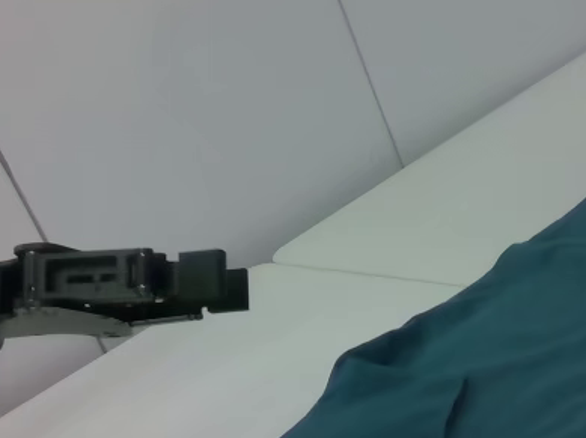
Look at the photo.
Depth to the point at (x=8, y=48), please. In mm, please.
It's 814 mm away.
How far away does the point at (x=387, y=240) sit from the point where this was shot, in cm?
Estimated at 80.9 cm.
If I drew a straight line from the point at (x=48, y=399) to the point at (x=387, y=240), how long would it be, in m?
I get 0.322 m.
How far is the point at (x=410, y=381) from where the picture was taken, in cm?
Estimated at 52.9 cm.
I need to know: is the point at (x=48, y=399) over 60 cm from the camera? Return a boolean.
true
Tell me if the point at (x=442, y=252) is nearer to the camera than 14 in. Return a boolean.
false
